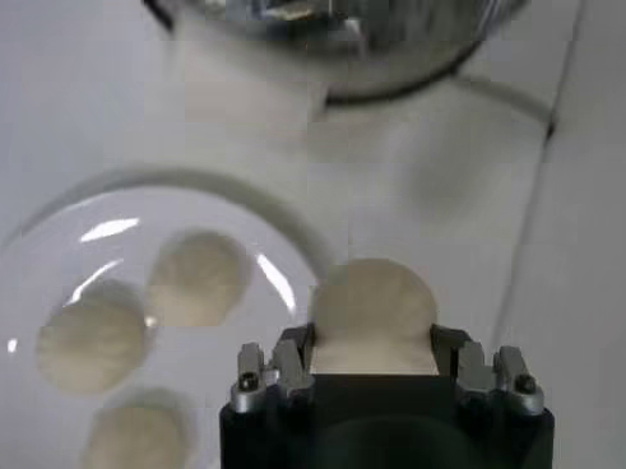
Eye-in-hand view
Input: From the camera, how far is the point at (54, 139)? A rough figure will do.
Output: Depth: 44 centimeters.
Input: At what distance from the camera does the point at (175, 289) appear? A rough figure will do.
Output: I'd say 45 centimeters.
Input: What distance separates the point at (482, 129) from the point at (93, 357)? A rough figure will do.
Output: The distance is about 52 centimeters.
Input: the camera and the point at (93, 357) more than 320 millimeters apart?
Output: yes
